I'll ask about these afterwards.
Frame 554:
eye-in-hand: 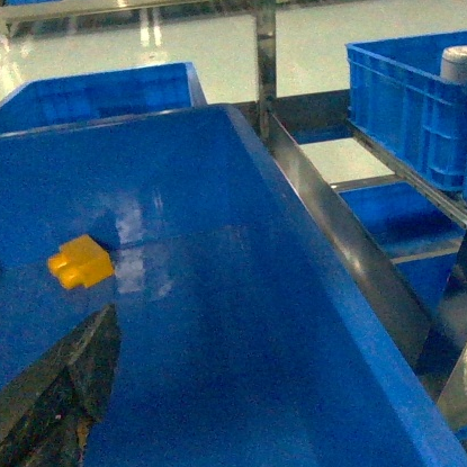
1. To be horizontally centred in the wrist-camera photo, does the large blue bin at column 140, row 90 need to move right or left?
right
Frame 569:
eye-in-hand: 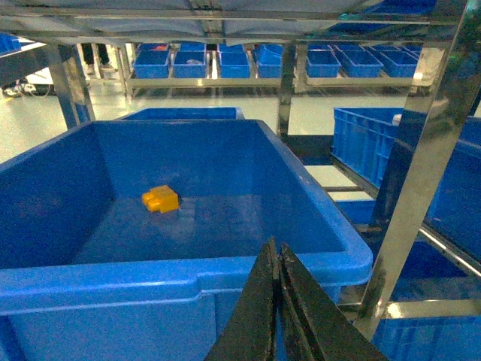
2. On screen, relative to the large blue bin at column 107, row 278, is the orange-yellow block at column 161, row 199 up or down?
up
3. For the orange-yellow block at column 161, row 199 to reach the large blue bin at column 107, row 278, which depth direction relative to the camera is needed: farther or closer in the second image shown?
closer
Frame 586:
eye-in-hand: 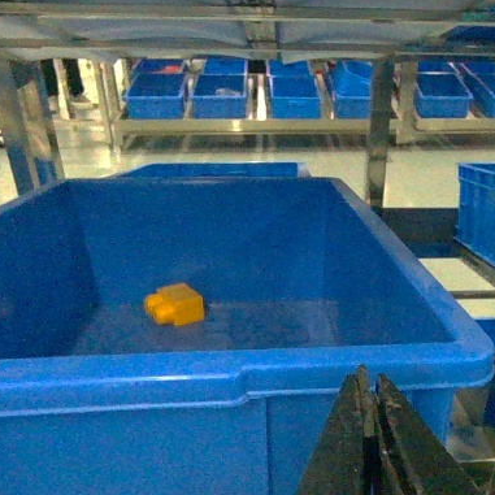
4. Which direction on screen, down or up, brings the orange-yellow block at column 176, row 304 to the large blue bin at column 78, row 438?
down
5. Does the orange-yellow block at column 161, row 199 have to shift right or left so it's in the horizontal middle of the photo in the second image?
right
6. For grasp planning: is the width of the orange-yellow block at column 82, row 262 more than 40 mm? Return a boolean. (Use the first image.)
true
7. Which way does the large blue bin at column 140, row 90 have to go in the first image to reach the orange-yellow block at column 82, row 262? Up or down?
down
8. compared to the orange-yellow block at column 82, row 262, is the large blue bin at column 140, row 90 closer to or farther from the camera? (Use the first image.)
farther
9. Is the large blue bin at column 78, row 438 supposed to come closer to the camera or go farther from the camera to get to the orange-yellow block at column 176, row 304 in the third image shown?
farther
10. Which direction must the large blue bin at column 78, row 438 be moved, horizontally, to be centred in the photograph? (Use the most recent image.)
right
